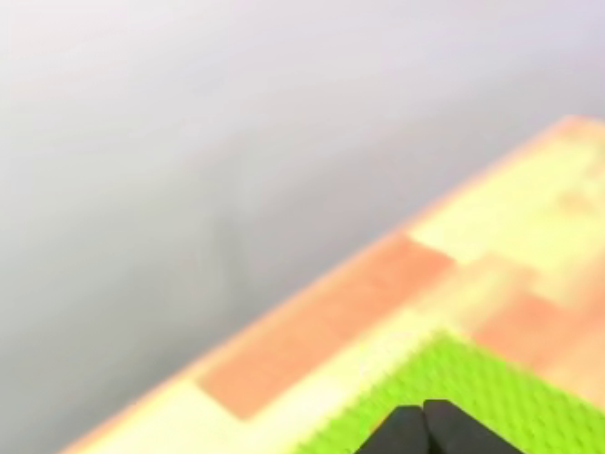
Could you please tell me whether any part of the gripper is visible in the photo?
Yes, a dark part of the gripper is visible at the bottom edge.

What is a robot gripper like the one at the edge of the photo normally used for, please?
It is normally used for grasping, holding and moving objects.

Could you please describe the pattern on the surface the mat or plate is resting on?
It has a patchwork of pale yellow and reddish-orange rectangular blocks, like joined pieces of wood.

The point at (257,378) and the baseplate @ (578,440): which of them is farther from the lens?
From the camera's viewpoint, the farther of the point at (257,378) and the baseplate @ (578,440) is the point at (257,378).

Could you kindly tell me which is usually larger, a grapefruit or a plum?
A grapefruit is usually larger than a plum.

